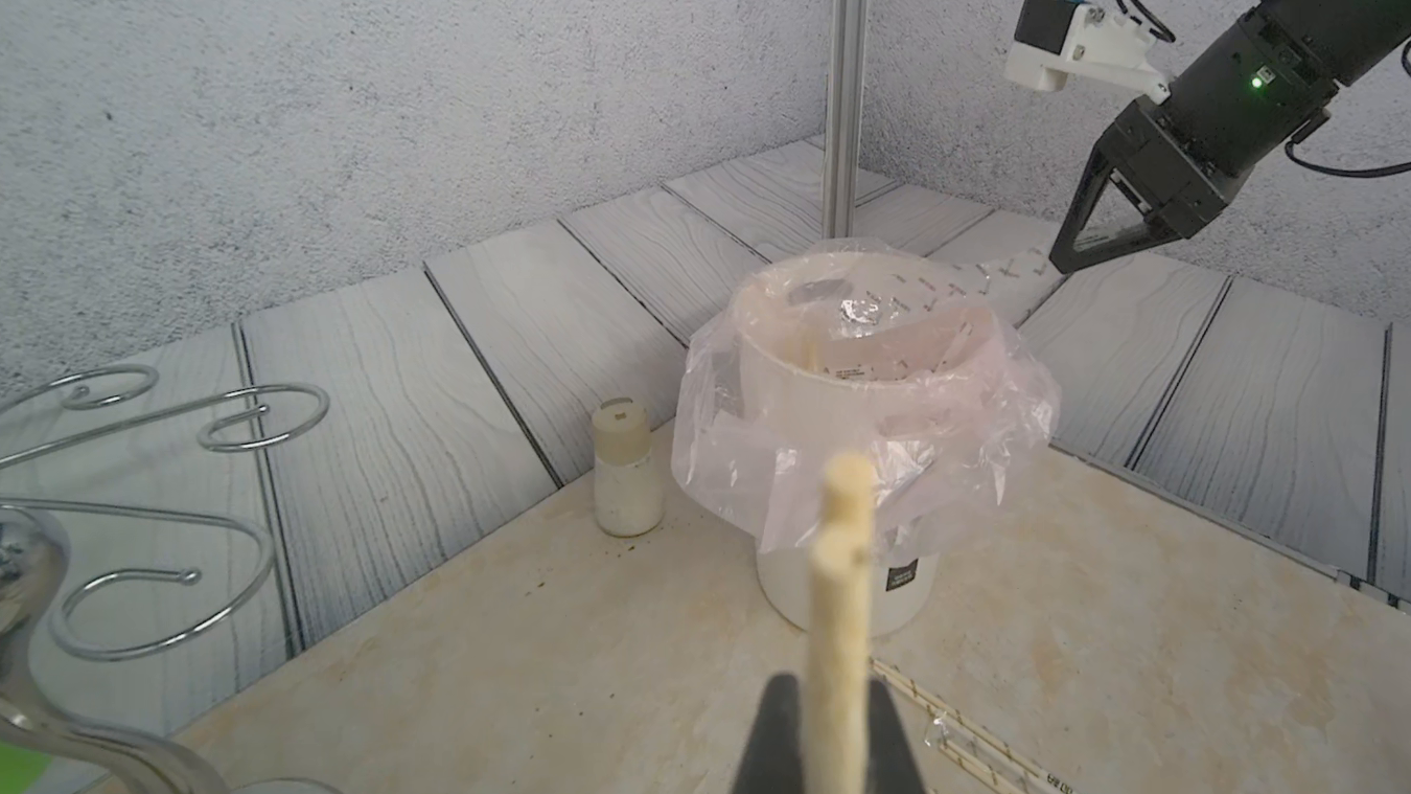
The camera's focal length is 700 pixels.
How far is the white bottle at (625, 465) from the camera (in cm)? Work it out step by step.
Actual size ≈ 12.0 cm
Edge pixels: (622, 397), (630, 536)
Size in the image = √((630 - 622)² + (536 - 397)²) = 139 px
Depth = focal length · actual size / size in the image = 700 · 12.0 / 139 = 60.4 cm
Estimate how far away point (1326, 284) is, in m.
0.63
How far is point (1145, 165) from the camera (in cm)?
34.2
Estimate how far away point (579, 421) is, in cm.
70.6
